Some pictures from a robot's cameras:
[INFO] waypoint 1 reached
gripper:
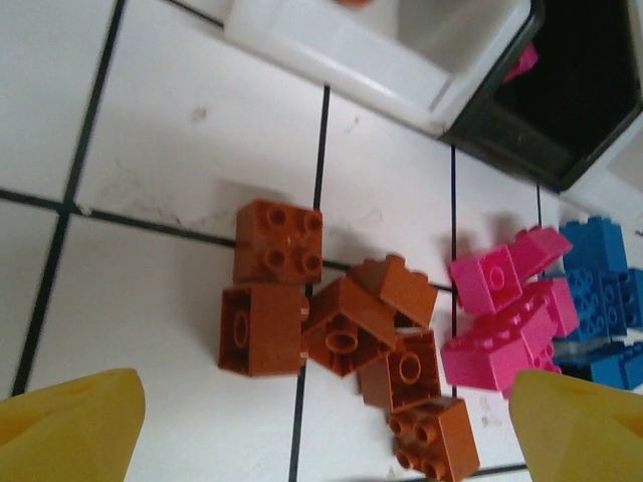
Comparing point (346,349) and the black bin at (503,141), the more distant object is the black bin at (503,141).
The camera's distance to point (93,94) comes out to 147 millimeters.
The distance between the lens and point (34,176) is 132 millimeters.
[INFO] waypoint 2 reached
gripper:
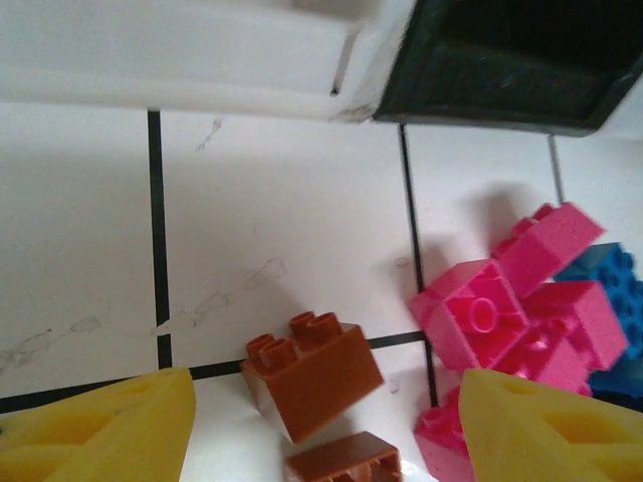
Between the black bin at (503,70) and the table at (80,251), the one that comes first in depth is the table.
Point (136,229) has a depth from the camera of 122 millimeters.
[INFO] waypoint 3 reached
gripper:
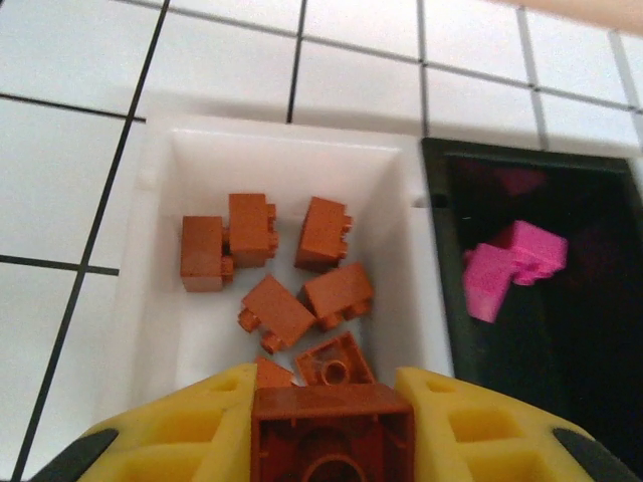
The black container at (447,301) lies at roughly 157 millimeters from the camera.
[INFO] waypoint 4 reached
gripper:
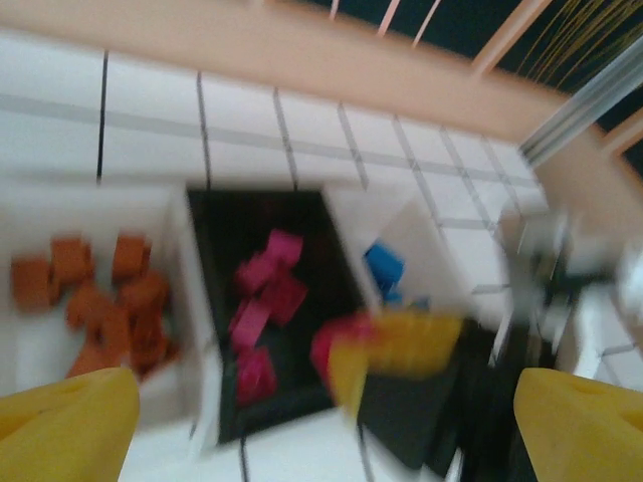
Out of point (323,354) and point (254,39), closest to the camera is point (323,354).
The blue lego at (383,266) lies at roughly 400 millimeters from the camera.
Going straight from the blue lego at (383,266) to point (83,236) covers 264 millimeters.
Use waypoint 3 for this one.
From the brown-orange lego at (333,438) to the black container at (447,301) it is 91 millimeters.
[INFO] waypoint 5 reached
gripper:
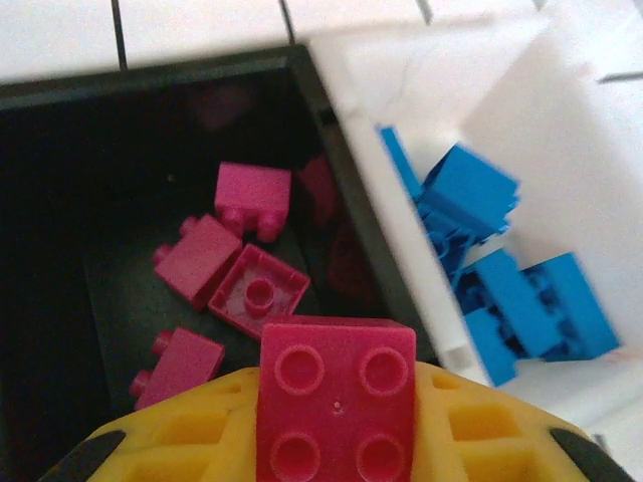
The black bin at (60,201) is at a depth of 154 millimeters.
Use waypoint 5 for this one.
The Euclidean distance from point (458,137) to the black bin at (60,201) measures 206 millimeters.
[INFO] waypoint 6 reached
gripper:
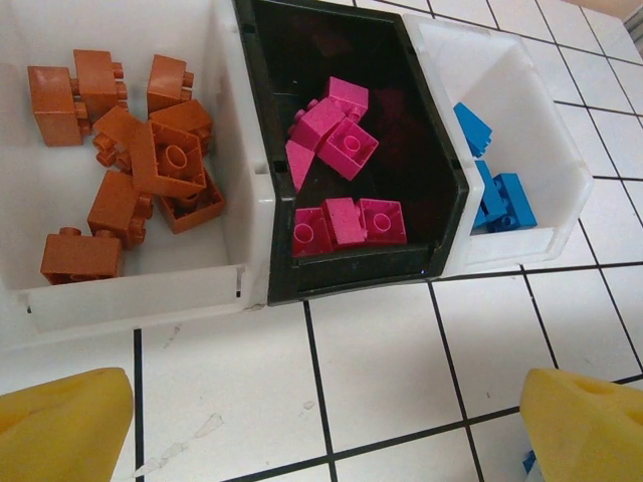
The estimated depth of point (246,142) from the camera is 192 millimeters.
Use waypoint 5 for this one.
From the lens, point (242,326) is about 164 millimeters away.
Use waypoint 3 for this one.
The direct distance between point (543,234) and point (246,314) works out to 176 millimeters.
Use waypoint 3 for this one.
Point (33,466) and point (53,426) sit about 16 millimeters from each other.
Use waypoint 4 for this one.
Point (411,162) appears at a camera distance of 577 millimeters.
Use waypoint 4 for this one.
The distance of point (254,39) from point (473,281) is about 399 millimeters.
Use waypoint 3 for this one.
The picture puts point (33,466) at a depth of 175 millimeters.
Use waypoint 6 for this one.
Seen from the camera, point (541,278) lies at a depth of 341 millimeters.
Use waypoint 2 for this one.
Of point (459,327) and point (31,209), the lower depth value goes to point (31,209).
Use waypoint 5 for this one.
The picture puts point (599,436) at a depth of 199 millimeters.
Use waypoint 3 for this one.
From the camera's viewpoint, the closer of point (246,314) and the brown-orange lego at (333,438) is the brown-orange lego at (333,438).
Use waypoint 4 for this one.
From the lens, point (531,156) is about 779 millimeters away.
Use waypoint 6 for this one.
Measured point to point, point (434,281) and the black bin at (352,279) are 94 millimeters apart.
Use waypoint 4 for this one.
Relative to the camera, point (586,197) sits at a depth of 707 millimeters.
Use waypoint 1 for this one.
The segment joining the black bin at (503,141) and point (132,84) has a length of 193 millimeters.
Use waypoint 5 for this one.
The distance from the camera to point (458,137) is 234 millimeters.
